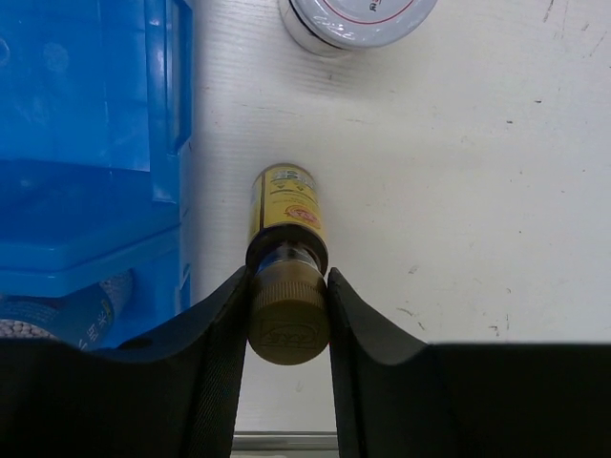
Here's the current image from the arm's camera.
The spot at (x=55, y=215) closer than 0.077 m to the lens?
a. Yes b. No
b.

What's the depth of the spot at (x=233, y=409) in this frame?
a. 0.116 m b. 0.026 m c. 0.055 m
a.

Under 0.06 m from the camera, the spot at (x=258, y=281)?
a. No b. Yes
a.

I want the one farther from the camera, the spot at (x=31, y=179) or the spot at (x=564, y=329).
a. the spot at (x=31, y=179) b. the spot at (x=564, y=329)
b.

